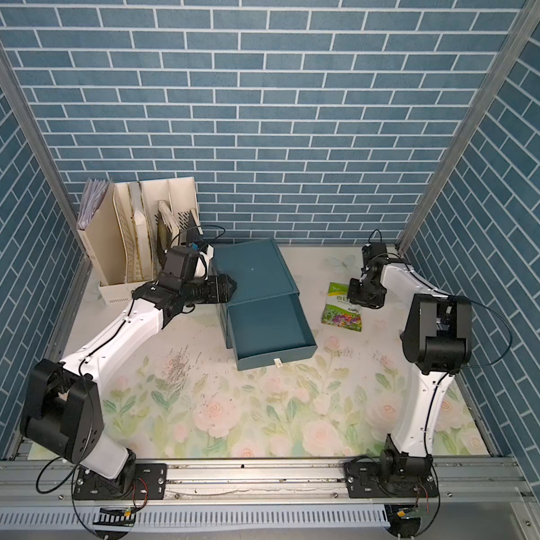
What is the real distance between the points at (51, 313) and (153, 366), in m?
0.39
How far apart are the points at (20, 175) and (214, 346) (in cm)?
71.0
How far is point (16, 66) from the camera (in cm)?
81.3
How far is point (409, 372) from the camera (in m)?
0.62
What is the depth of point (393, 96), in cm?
86.7
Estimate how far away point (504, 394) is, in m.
0.81
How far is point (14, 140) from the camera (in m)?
0.87
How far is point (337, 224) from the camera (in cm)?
120.0
